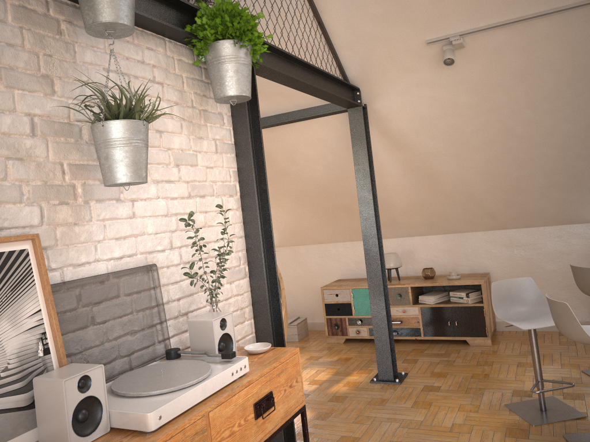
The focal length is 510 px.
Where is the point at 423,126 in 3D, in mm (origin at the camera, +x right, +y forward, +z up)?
(1143, 4532, 649)

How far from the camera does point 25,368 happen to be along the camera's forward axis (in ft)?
4.63

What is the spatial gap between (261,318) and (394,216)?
3.32 meters

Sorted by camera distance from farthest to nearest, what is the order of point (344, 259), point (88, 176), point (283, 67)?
1. point (344, 259)
2. point (283, 67)
3. point (88, 176)

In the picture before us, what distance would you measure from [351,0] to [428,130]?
1423 mm

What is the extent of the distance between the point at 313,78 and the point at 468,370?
9.18 ft

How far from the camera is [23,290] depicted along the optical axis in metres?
1.47

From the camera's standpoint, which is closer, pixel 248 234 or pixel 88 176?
pixel 88 176

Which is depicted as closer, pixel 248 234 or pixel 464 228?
pixel 248 234

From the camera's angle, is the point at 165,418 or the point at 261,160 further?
the point at 261,160

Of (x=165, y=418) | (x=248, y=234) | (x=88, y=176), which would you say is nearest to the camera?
(x=165, y=418)

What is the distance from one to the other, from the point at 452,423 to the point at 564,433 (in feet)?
2.19

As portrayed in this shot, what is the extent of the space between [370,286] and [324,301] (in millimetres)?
1509

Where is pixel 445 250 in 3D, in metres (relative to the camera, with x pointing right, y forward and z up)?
(1.69, 5.74, -0.57)

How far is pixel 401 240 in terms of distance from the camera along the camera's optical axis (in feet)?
19.5

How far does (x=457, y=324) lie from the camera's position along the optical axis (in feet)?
16.8

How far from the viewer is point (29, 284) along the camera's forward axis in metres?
1.49

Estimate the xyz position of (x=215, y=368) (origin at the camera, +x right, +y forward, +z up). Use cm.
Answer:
(-27, 173, -57)

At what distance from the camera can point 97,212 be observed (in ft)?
5.96

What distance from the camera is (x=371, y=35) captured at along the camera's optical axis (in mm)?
3910

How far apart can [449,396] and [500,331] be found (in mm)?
1920

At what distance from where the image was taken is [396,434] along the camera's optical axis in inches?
131

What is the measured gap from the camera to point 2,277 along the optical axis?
1.43 m
